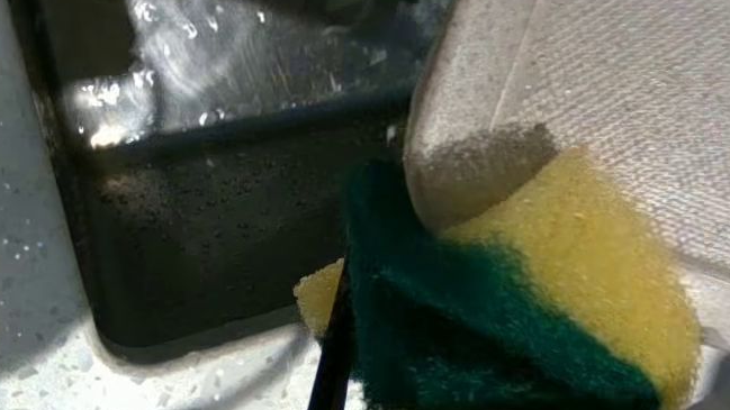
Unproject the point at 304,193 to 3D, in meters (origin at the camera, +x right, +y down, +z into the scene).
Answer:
(-0.019, -0.003, 0.222)

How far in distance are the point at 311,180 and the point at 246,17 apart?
5.0 cm

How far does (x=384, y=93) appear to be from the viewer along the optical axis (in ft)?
0.748

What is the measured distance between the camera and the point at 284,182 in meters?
0.219

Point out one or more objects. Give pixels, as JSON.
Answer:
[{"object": "yellow-and-green sponge", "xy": [523, 308]}]

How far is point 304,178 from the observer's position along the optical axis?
22.1 centimetres

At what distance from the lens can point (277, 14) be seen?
209mm

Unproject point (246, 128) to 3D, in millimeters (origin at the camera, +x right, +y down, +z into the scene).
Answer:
(-34, -21, 210)

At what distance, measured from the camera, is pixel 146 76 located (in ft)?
0.643

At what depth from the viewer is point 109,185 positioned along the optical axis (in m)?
0.197

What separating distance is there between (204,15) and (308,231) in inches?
2.72

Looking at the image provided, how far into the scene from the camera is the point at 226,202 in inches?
8.34

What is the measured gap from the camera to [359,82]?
0.731ft
